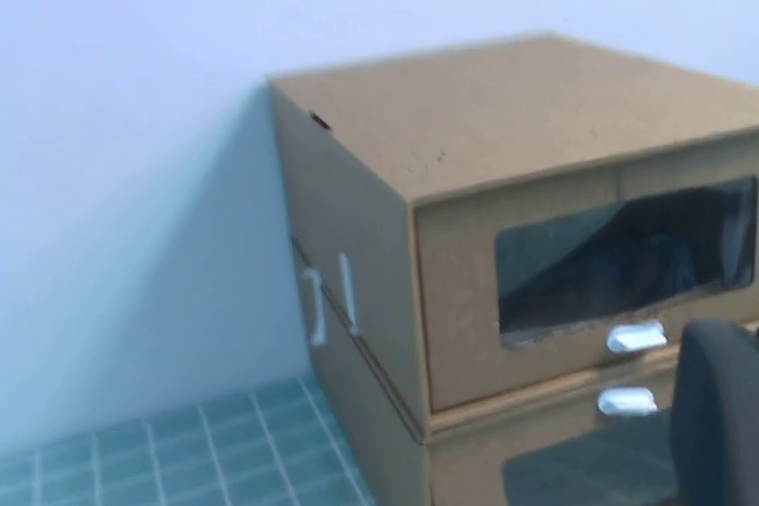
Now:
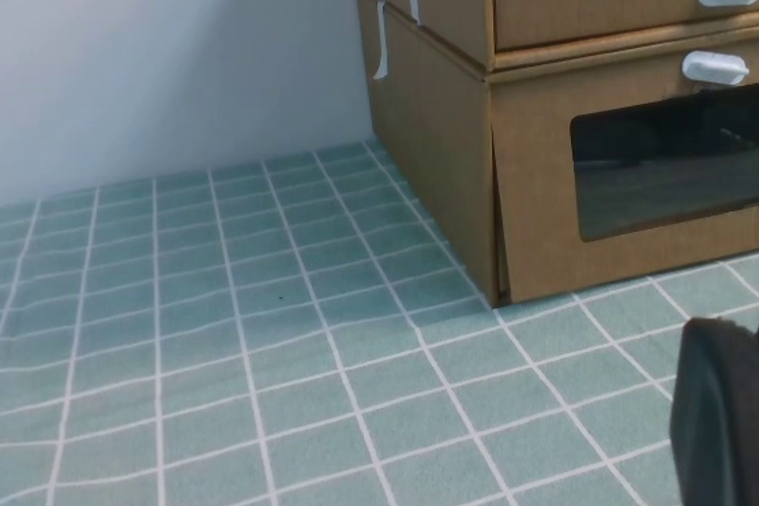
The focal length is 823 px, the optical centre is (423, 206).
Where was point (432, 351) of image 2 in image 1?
out of view
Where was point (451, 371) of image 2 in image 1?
out of view
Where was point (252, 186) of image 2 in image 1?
[193, 447]
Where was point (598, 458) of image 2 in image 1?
out of view
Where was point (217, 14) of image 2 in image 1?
[157, 273]
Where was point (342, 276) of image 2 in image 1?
out of view
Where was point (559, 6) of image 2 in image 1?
[486, 369]
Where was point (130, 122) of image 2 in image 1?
[69, 381]
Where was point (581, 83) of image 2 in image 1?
[509, 431]
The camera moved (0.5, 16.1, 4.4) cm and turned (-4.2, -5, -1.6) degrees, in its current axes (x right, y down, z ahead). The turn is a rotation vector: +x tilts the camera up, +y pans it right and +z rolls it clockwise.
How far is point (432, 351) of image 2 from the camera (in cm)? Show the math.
Match in image 1: out of view, so can't triangulate
Depth ≈ 44.2 cm
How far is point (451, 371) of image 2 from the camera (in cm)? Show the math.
Match in image 1: out of view, so can't triangulate
Depth ≈ 42.5 cm
